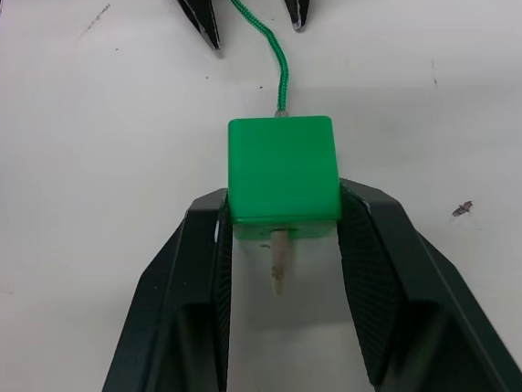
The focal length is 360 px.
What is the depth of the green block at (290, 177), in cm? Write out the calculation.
Real size ≈ 2.6 cm
Edge pixels: (228, 179), (338, 176)
Size in pixels = √((338 − 228)² + (179 − 176)²) = 110 px
Distance from the camera = focal length × real size ÷ size in pixels = 360 × 2.6 ÷ 110 = 8.5 cm
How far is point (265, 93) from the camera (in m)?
0.125
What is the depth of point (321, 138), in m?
0.089
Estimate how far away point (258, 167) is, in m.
0.087
